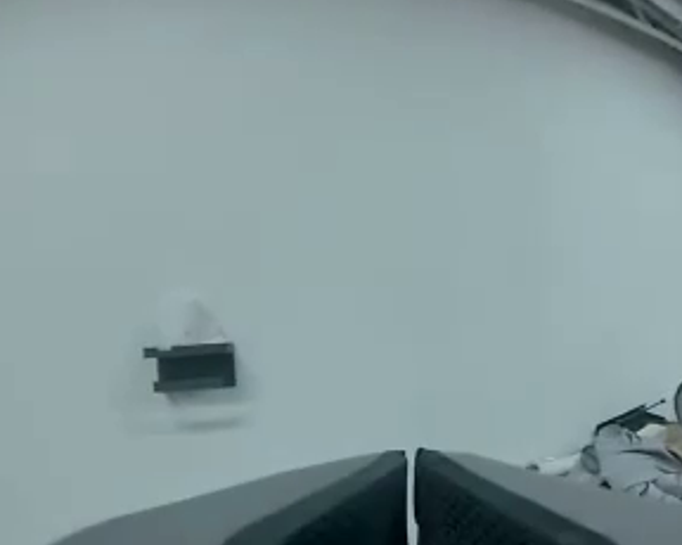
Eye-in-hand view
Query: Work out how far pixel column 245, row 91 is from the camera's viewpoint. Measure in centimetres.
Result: ~92.5 cm
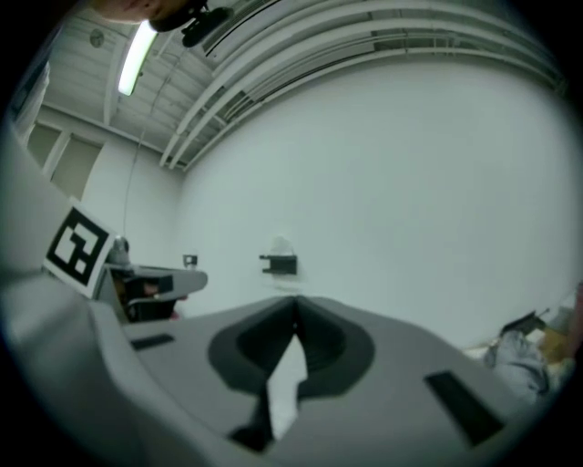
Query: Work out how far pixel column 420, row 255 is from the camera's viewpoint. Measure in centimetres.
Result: ~40.8 cm
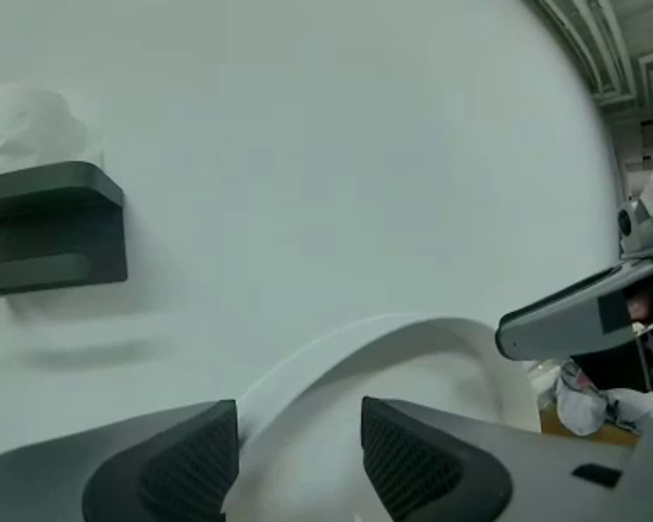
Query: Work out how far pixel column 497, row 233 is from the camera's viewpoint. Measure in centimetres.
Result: ~51.3 cm
